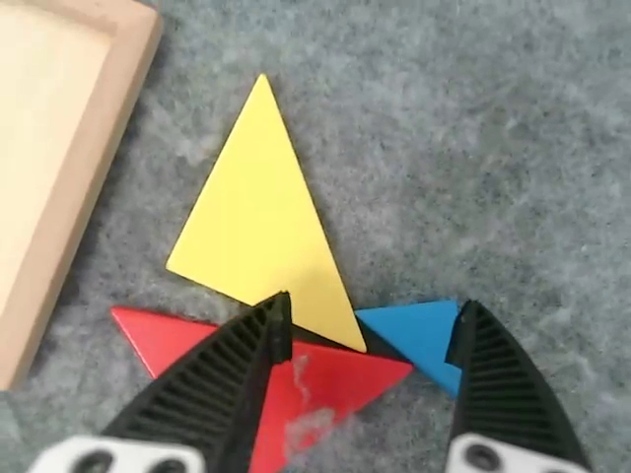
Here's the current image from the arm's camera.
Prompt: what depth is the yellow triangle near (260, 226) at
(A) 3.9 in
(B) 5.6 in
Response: B

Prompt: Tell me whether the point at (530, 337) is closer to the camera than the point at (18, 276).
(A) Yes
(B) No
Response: B

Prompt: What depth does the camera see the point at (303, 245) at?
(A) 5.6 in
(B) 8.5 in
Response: A

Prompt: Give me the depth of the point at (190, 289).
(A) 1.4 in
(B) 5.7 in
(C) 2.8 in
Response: B

